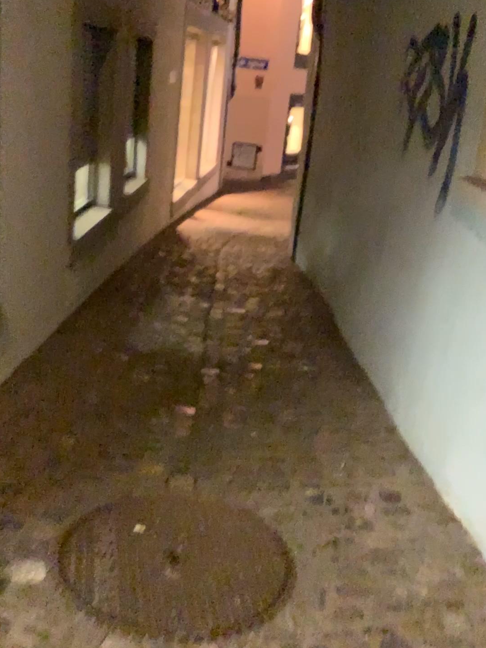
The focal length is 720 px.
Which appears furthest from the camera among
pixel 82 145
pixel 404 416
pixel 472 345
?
pixel 82 145

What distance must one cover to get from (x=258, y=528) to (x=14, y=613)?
2.71ft

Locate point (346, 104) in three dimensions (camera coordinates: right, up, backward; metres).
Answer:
(0.70, 1.48, -4.80)

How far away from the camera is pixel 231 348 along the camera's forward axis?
4.11 metres

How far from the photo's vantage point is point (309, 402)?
136 inches

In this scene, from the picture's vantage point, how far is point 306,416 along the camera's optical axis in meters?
3.30

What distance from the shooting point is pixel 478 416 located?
2372mm

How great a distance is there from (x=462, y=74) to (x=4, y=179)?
72.9 inches

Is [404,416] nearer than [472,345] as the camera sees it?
No

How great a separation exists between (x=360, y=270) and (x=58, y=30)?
2066 millimetres

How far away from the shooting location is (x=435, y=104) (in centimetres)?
303

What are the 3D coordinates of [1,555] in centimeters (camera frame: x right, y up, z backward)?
(-69, -66, -211)

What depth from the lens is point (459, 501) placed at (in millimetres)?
2475

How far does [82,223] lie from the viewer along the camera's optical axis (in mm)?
4499

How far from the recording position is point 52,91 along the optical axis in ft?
11.1

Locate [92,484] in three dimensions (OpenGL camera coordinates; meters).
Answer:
(-0.52, -0.56, -2.57)

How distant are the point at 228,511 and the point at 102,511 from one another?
1.38ft

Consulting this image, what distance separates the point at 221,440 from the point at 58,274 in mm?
1539

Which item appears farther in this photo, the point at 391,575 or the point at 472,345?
the point at 472,345

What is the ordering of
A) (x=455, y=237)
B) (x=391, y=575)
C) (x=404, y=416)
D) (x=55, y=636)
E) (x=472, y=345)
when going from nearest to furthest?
(x=55, y=636)
(x=391, y=575)
(x=472, y=345)
(x=455, y=237)
(x=404, y=416)

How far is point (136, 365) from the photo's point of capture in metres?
3.69

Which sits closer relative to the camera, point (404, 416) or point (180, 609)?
point (180, 609)

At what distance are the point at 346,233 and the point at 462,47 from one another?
1.97 m
